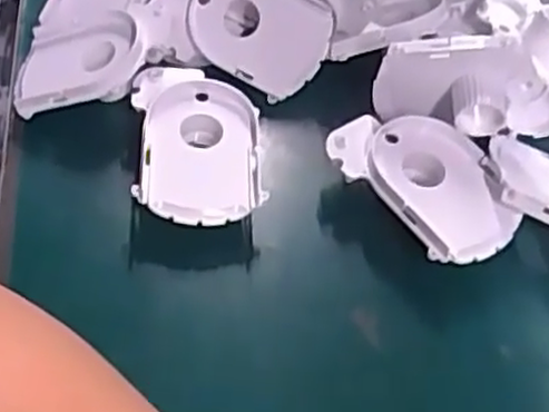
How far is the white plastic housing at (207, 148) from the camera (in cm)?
45.4
